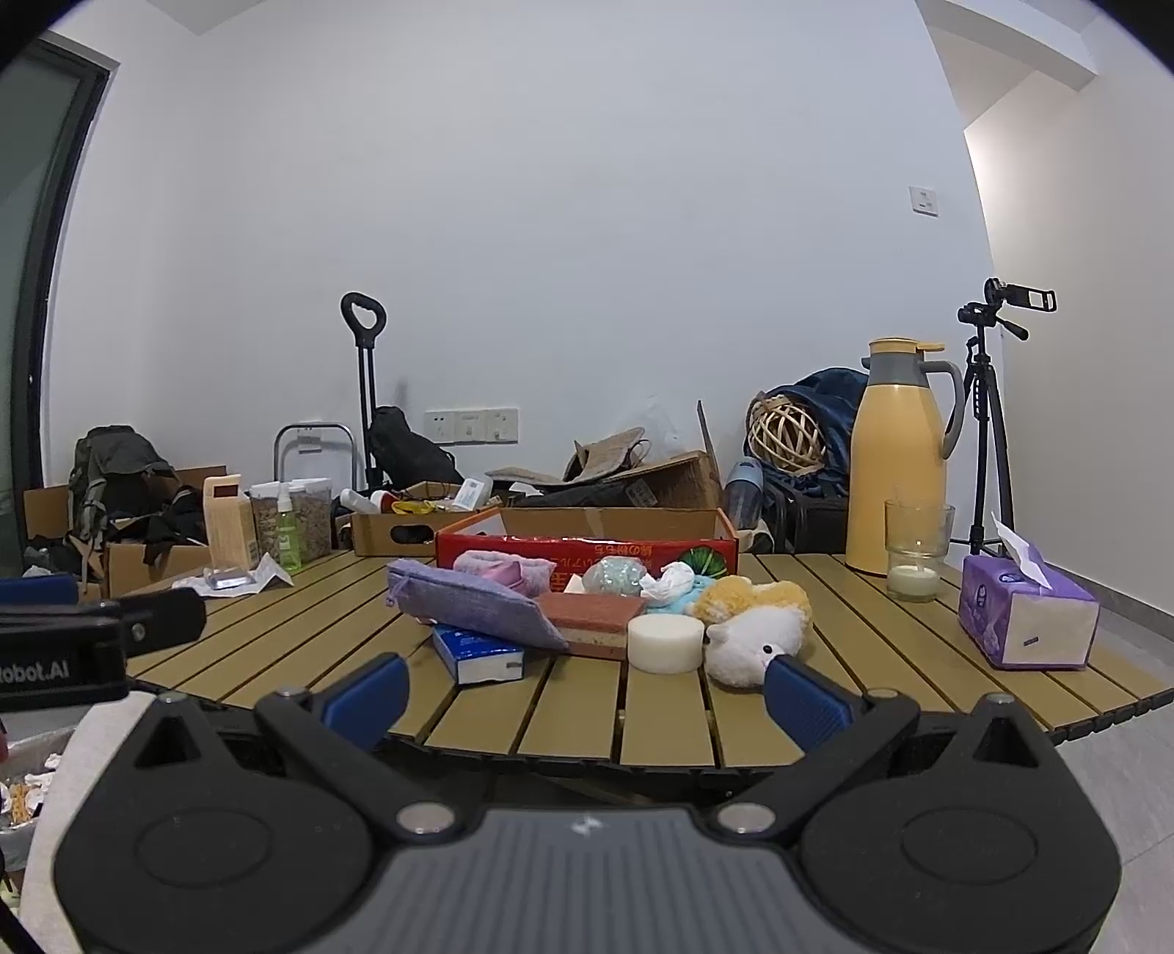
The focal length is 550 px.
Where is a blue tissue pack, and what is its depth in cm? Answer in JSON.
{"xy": [478, 654], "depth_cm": 37.7}
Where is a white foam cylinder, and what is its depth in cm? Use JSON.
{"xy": [665, 643], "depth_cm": 40.3}
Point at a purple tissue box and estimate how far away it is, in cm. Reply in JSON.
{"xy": [1028, 613], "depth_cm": 32.1}
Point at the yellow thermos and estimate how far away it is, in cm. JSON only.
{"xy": [899, 456], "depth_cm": 59.7}
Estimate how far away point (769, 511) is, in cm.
86.5
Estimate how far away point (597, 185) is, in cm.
123.7
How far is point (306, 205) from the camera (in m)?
1.300
